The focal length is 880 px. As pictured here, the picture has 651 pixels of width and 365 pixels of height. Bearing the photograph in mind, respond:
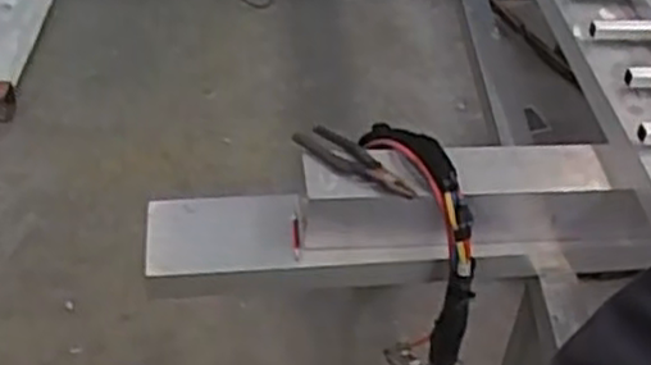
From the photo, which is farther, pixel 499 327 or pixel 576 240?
pixel 499 327

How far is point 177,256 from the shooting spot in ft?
3.918

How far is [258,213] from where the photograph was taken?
50.16 inches

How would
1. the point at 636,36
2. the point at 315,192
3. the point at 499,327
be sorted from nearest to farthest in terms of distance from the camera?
the point at 315,192, the point at 636,36, the point at 499,327

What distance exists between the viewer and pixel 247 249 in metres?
1.216

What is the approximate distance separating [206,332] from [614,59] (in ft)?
3.009

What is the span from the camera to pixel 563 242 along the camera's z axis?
1232mm

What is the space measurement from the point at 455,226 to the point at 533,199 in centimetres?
11.9

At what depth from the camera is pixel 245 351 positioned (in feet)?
5.627

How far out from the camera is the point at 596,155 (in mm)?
1242

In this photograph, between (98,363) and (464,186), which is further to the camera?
(98,363)

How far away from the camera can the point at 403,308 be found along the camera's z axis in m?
1.679

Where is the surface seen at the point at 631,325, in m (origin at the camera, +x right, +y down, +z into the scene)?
(0.148, 0.069, 0.434)

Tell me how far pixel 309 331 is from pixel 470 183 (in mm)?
607

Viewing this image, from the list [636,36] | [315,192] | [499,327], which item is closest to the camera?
[315,192]

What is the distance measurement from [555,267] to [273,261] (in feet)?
1.296

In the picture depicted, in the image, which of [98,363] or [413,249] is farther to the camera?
[98,363]

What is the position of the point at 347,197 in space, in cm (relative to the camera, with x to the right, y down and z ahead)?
(3.0, 2.0, 116.6)

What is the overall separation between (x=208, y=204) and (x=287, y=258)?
0.491ft

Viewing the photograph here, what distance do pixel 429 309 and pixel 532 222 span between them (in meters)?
0.515

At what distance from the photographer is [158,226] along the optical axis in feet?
4.086

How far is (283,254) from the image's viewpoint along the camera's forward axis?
1.209 meters

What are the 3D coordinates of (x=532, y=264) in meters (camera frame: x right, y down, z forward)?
(0.289, 0.114, 1.243)
